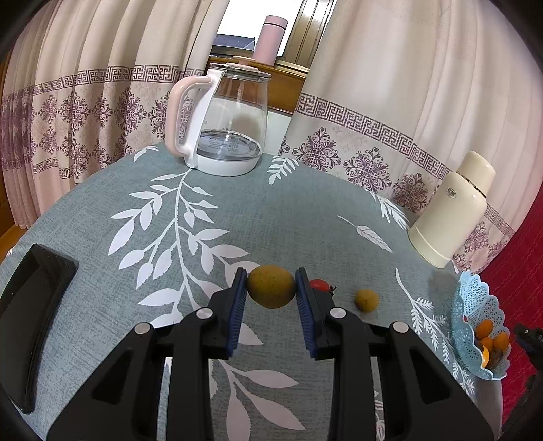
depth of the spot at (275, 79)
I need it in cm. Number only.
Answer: 44.7
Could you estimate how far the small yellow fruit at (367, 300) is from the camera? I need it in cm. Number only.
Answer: 19.5
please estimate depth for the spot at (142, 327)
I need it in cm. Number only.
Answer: 6.3
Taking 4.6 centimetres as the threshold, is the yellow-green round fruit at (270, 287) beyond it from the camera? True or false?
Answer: true
